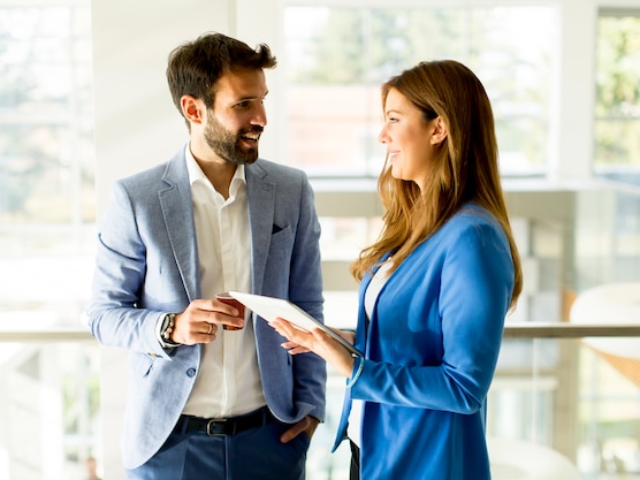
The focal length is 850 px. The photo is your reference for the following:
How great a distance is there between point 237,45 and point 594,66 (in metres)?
12.2

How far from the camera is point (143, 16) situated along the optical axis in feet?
8.49

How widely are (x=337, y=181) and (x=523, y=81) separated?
11.2ft

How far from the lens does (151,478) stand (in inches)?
74.8

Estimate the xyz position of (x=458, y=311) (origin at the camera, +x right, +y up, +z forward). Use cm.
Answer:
(25, -13, 151)

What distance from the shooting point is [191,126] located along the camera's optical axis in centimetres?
191

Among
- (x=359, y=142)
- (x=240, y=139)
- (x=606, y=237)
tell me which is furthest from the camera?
(x=359, y=142)

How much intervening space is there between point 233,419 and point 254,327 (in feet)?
0.68

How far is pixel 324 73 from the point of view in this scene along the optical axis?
43.6 ft

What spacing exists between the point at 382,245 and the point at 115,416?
1.21 metres

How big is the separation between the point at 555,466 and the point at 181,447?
1.31m

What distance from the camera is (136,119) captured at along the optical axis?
2.59 meters

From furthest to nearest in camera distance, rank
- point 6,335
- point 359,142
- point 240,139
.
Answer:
point 359,142
point 6,335
point 240,139

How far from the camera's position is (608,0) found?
12.7 meters

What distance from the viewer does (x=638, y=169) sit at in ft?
43.9

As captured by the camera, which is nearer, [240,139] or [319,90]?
[240,139]

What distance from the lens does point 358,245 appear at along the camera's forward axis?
39.3 feet

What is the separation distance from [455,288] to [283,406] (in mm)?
587

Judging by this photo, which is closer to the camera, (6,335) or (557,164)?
(6,335)

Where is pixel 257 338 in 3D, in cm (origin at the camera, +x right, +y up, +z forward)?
(-14, -22, 188)

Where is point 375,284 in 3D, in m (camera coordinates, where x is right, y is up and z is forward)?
(0.11, -0.09, 1.73)

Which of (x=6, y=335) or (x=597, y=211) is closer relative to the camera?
(x=6, y=335)

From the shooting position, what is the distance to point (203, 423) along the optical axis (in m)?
1.88
